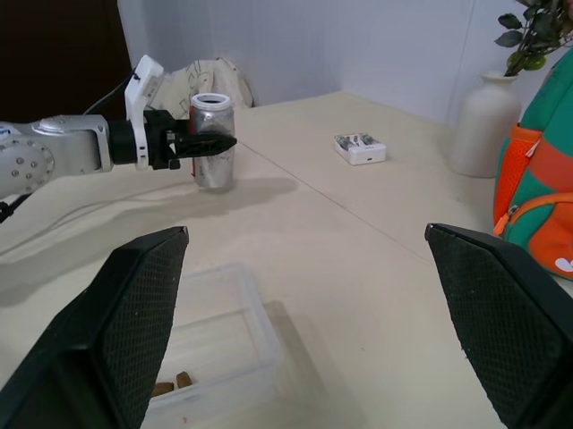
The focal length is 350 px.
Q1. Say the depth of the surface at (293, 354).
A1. 276 millimetres

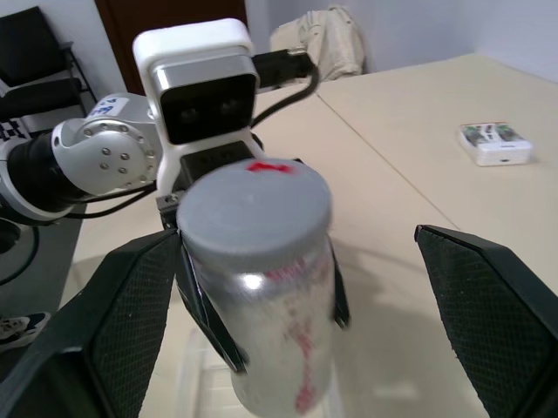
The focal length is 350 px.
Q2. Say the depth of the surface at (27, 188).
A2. 231 millimetres

